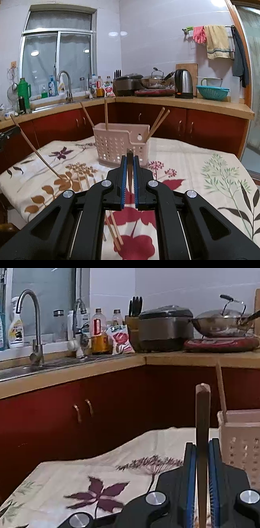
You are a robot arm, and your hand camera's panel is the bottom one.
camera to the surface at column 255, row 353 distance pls Roughly 92.9 centimetres.
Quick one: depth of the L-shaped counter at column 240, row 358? Around 82.0 centimetres.
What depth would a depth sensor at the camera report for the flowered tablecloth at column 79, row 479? Its depth is about 51.7 centimetres.
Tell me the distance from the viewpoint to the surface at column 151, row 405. About 118.9 centimetres from the camera.
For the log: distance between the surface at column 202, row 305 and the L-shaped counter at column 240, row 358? The distance is about 77.8 centimetres.
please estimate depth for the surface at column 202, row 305 Close to 145.2 centimetres.
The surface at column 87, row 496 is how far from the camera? It's roughly 45.4 centimetres from the lens.
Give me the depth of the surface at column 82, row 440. 91.6 centimetres, roughly.
